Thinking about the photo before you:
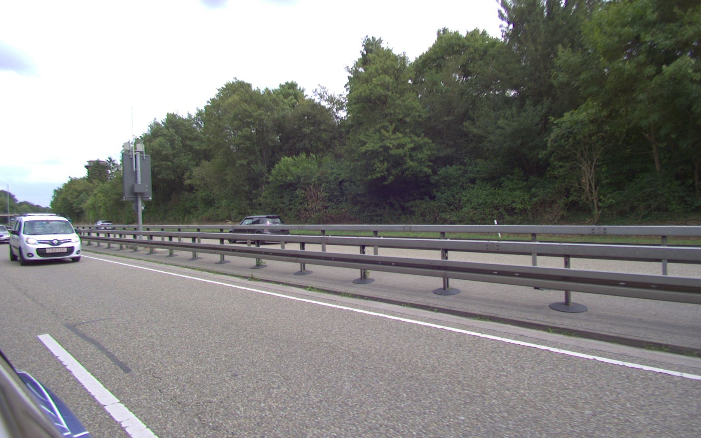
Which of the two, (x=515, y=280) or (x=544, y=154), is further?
(x=544, y=154)

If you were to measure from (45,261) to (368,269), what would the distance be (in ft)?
50.9

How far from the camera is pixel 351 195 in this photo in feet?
104

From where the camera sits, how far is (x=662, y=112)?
16.2m

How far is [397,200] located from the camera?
29285mm

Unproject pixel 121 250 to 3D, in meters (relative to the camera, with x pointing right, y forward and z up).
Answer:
(-11.61, 18.82, -1.58)

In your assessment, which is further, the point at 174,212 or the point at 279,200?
the point at 174,212

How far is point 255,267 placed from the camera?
36.7 ft

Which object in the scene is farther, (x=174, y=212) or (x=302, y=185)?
(x=174, y=212)

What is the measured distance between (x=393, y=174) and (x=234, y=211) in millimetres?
25981

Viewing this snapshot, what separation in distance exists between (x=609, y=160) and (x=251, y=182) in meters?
34.6

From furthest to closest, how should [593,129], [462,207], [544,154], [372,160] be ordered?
[372,160] > [462,207] > [544,154] > [593,129]

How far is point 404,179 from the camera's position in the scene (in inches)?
1069

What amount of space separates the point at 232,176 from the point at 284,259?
36.1 m

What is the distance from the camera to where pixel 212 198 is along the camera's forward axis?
1976 inches

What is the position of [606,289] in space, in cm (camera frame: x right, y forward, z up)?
(341, 501, -91)

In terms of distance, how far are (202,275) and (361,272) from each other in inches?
188

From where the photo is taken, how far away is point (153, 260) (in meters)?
14.6

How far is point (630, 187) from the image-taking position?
61.3ft

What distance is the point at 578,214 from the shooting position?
21137 mm

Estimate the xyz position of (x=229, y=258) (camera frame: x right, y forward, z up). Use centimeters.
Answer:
(-433, 1330, -138)

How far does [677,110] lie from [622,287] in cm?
1692

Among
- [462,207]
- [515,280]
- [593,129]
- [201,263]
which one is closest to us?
[515,280]
